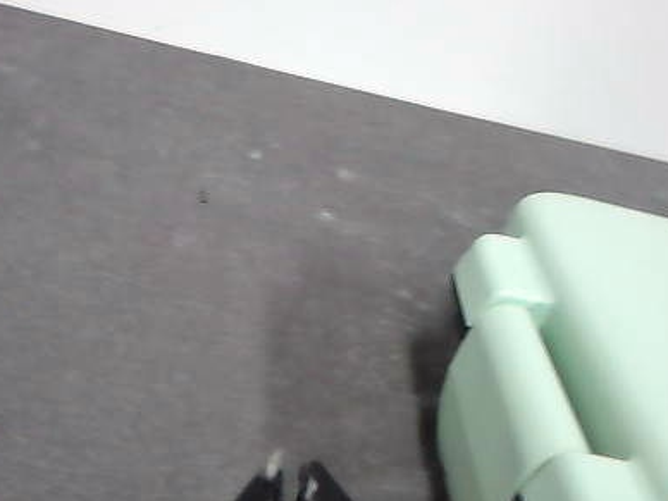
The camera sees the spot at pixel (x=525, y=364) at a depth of 0.254 m.
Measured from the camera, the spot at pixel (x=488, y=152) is 0.655 m away.
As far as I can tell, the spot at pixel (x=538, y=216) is 0.328 m from the camera.
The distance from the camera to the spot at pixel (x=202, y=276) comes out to 0.382 m.
